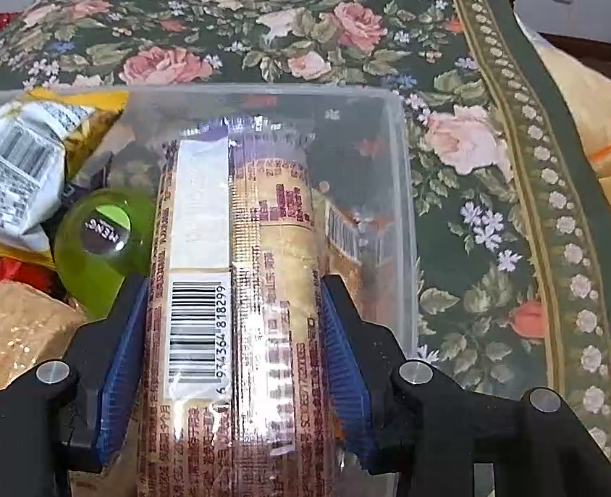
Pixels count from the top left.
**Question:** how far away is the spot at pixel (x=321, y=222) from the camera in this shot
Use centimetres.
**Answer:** 13.2 cm.

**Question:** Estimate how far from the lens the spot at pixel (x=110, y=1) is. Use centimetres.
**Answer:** 36.1 cm.

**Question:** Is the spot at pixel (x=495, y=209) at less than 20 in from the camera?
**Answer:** Yes.

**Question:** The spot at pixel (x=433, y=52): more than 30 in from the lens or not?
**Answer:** No.

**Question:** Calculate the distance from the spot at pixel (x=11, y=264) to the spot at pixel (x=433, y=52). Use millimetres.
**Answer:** 321 mm.

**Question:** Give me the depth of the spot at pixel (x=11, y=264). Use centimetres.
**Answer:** 13.2 cm.

